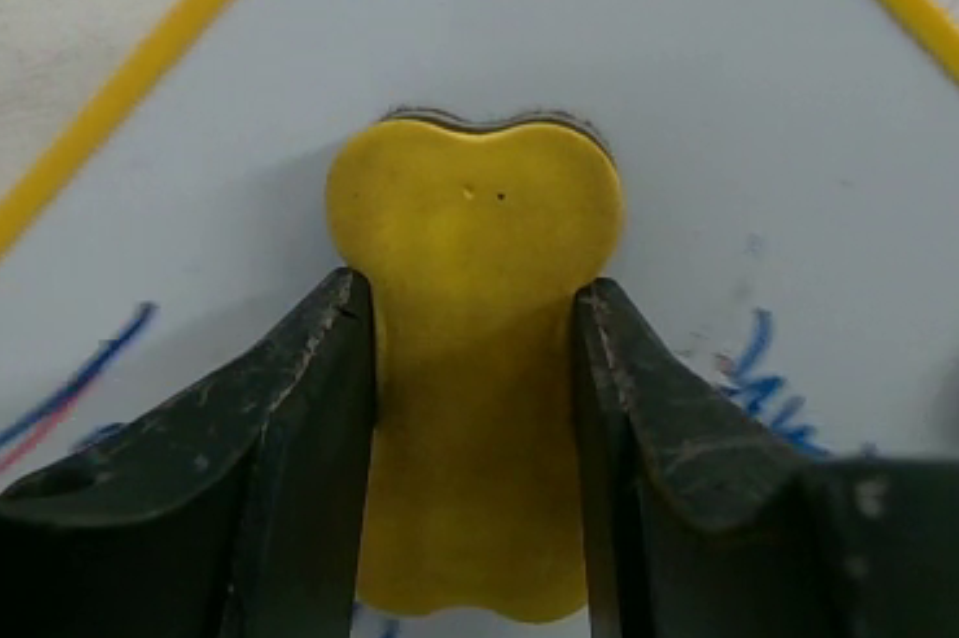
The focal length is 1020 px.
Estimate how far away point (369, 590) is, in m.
0.140
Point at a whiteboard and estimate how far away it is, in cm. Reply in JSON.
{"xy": [854, 211], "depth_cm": 14.9}
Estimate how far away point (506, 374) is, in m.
0.136
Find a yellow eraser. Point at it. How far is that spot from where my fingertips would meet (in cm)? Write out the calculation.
Where the fingertips would meet: pixel (477, 298), depth ~ 14.9 cm
Yellow eraser: pixel (473, 232), depth ~ 13.4 cm
Ahead = object depth - fingertip depth = 13.4 - 14.9 = -1.5 cm
Right of the fingertips ~ 0.0 cm
Down from the fingertips ~ -1.0 cm
Distance = sqrt(ahead**2 + right**2 + down**2) = sqrt((-1.5)**2 + 0.0**2 + (-1.0)**2) = 1.8 cm
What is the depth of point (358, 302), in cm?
13.4
